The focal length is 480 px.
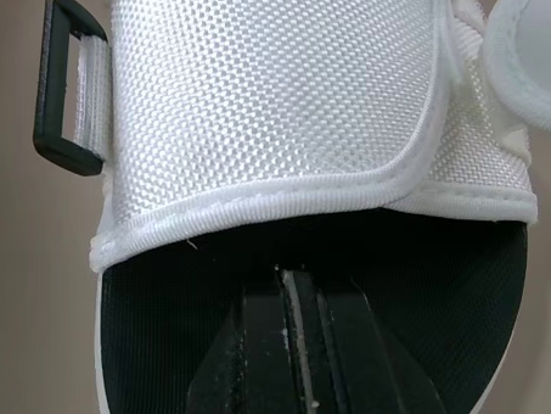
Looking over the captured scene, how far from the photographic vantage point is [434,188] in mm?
102

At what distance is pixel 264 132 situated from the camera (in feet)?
0.288

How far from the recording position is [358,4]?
0.104 metres

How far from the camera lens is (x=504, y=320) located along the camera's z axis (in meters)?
0.113

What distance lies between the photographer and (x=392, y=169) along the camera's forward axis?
9.0 cm

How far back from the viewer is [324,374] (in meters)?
0.061

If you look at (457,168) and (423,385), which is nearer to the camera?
(423,385)

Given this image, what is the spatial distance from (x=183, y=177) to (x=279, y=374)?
0.139 feet

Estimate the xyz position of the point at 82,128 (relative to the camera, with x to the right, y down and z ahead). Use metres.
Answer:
(-0.040, -0.016, 0.097)

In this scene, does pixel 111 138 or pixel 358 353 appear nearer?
pixel 358 353

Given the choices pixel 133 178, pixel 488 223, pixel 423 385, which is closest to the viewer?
pixel 423 385

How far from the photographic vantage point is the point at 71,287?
5.27 inches

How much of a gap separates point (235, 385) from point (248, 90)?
0.054m

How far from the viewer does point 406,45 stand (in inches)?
4.19

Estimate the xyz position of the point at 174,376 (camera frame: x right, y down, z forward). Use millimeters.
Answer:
(-21, 35, 95)

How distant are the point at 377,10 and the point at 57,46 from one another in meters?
0.068

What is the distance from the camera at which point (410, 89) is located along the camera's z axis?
0.102 metres

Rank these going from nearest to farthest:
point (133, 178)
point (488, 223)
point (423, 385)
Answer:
point (423, 385) → point (133, 178) → point (488, 223)

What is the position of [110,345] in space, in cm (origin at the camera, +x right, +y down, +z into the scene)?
(-3.6, 3.0, 9.9)

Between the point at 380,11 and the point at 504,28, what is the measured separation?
1.24 inches

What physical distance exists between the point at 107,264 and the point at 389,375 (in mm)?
61

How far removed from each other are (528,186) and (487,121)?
0.062 feet

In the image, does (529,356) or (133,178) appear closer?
(133,178)
